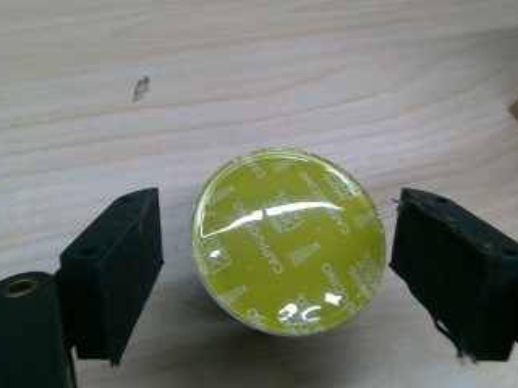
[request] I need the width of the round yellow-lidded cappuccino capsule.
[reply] roughly 5.2 cm
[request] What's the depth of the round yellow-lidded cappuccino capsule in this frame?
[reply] roughly 9.5 cm
